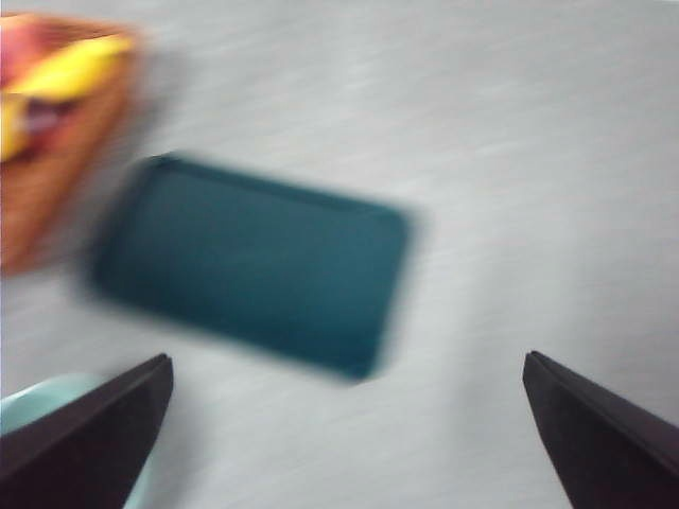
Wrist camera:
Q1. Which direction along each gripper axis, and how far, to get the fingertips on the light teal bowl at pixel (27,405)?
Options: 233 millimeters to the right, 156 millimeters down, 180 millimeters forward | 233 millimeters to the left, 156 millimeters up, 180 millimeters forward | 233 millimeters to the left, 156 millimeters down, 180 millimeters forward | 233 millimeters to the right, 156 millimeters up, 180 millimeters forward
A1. 233 millimeters to the left, 156 millimeters down, 180 millimeters forward

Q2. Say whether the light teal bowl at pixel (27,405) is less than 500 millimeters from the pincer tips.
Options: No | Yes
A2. Yes

